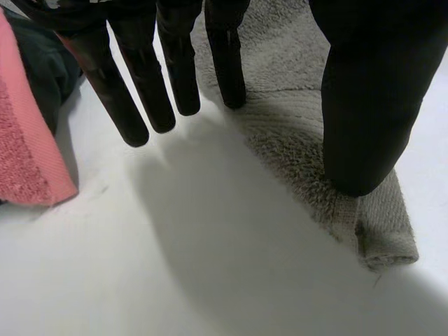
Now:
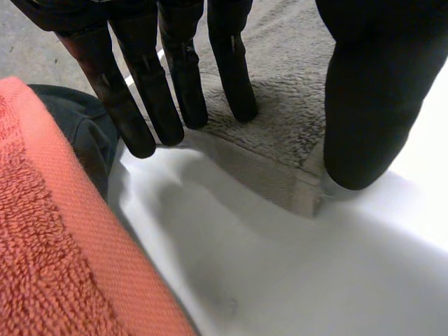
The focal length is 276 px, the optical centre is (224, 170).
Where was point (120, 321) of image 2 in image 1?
[30, 160]
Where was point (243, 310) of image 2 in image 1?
[97, 174]
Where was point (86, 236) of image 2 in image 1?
[20, 120]
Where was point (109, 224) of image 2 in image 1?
[34, 117]
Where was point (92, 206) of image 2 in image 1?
[27, 107]
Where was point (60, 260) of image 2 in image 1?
[5, 128]
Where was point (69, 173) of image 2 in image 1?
[17, 88]
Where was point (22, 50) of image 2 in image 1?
out of view
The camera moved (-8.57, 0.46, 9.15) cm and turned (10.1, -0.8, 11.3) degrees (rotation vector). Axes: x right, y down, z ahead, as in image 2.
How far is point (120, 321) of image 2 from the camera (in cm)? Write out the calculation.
Match in image 1: (30, 160)
Lens distortion: small
Without the rotation = (30, 160) rotated by (-10.1, 0.8, -11.3) degrees = (38, 247)
Parallax in x = 38 - 120 = -82 px
Pixels from centre = 38 - 224 = -186 px
Depth = (focal length × move right - pixels from centre × move ahead) / parallax = (276 × (-8.57) - (-186) × 9.15) / (-82) = (-2365.32 - (-1701.9)) / (-82) = -663.42 / (-82) = 8.1 cm
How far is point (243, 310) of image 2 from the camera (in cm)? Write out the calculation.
Match in image 1: (97, 174)
Lens distortion: small
Without the rotation = (97, 174) rotated by (-10.1, 0.8, -11.3) degrees = (107, 248)
Parallax in x = 107 - 243 = -136 px
Pixels from centre = 107 - 224 = -117 px
Depth = (focal length × move right - pixels from centre × move ahead) / parallax = (276 × (-8.57) - (-117) × 9.15) / (-136) = (-2365.32 - (-1070.55)) / (-136) = -1294.77 / (-136) = 9.5 cm
